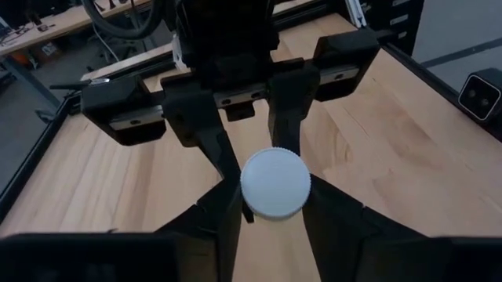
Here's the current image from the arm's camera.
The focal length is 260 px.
Would a 6 centimetres slot accommodate the white cap widthwise?
Yes
How far does the camera sit from the white cap in centimeters?
Depth: 10 centimetres.
